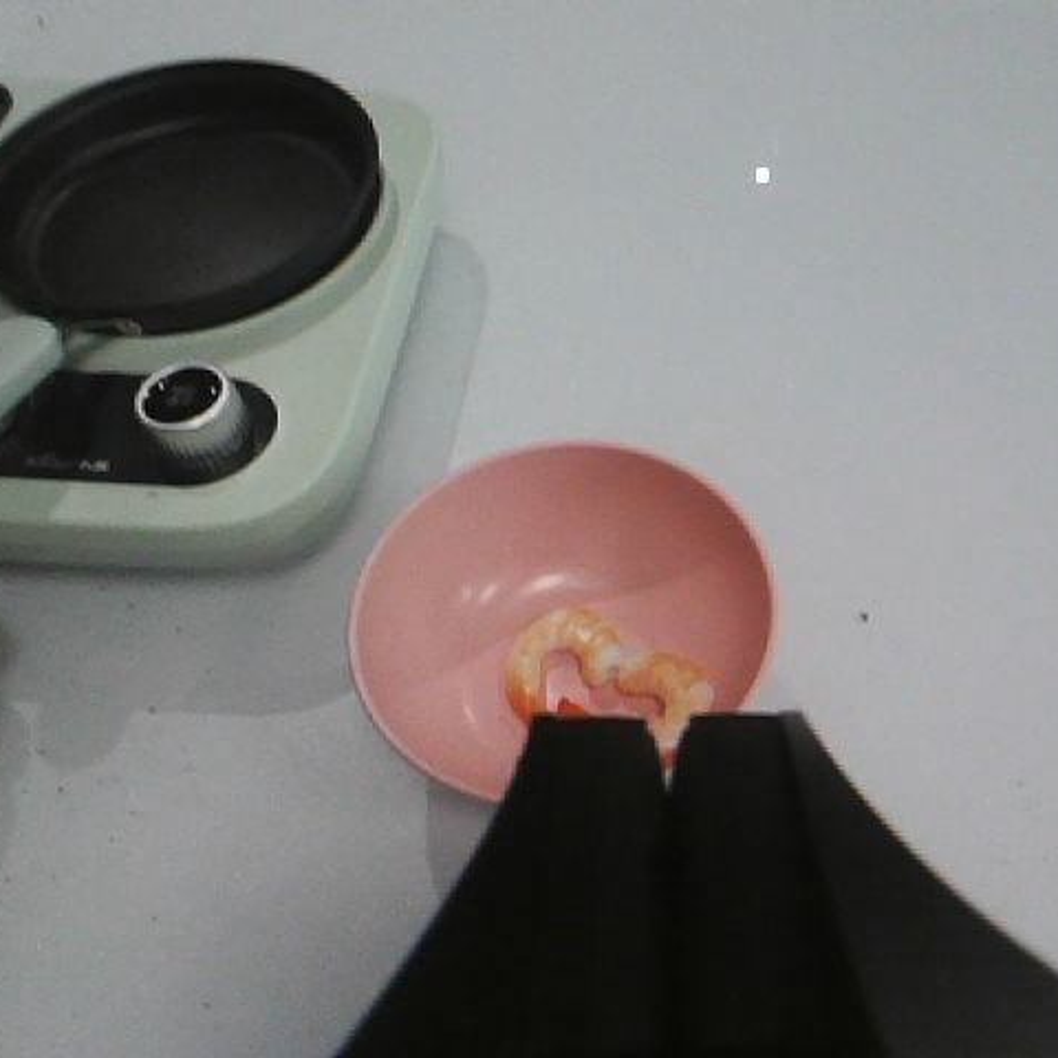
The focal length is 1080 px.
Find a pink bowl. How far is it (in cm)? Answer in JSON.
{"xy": [602, 527], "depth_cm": 39.4}
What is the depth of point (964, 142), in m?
0.574
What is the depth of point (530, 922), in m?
0.078
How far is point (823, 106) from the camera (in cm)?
59.6
